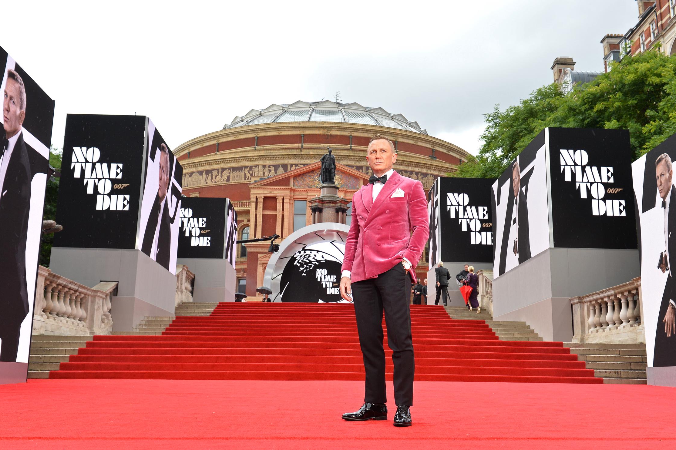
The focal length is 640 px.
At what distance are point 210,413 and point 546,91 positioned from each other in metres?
31.1

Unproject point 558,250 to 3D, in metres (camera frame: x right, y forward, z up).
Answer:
(4.69, 13.56, -0.55)

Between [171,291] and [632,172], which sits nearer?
[632,172]

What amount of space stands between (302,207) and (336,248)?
2449 centimetres

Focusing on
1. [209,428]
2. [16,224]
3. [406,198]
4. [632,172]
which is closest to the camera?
[209,428]

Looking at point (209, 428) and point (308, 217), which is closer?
point (209, 428)

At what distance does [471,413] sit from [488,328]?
37.8 feet

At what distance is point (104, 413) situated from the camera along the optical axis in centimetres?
443

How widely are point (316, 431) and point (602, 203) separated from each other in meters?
12.1

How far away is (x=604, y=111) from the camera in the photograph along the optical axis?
25319 millimetres

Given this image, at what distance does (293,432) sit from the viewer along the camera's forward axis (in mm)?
3416

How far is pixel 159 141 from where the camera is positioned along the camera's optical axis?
1614 cm

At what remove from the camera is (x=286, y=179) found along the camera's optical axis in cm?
5762

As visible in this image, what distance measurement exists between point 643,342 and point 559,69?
186 feet

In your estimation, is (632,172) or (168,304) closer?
(632,172)

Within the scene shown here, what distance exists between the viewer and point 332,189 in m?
42.1

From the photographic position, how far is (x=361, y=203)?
4.50 metres

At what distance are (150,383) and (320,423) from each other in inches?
211

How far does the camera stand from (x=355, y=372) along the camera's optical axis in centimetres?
1072

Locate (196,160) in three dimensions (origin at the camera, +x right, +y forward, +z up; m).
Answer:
(-13.92, 62.88, 6.31)

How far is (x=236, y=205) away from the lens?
5814cm

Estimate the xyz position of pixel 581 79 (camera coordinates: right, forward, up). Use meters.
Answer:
(21.84, 56.96, 13.05)

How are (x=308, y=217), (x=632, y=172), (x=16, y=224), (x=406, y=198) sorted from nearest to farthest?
(x=406, y=198)
(x=16, y=224)
(x=632, y=172)
(x=308, y=217)
